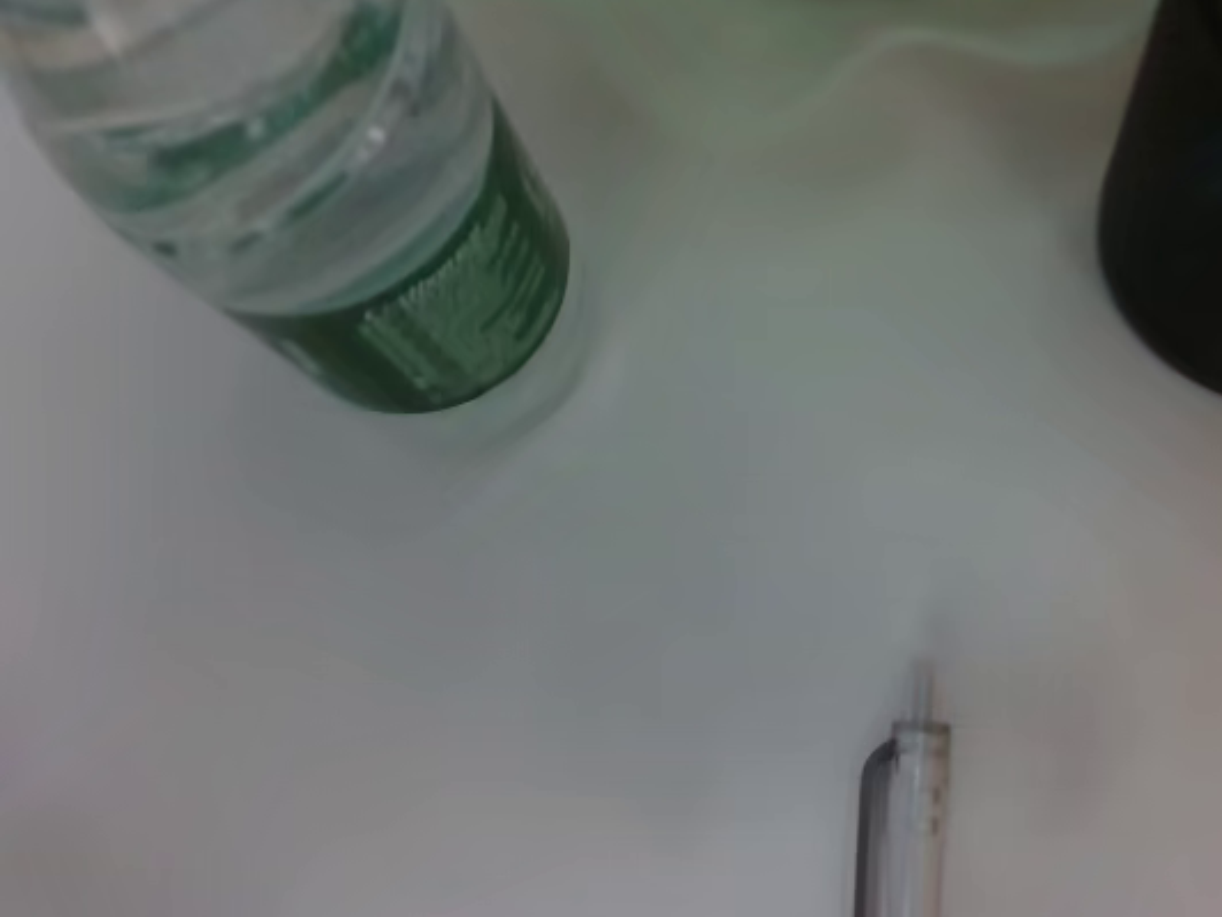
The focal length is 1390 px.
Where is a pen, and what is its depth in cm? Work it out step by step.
Position in the image: (901, 821)
Edge pixels: (859, 792), (950, 799)
Size in the image = √((950 − 859)² + (799 − 792)²) = 91 px
Actual size ≈ 1.7 cm
Distance = focal length × actual size ÷ size in the image = 1390 × 1.7 ÷ 91 = 26.0 cm
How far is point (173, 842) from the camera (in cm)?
27.2
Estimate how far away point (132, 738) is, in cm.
28.0
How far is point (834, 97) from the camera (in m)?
0.314
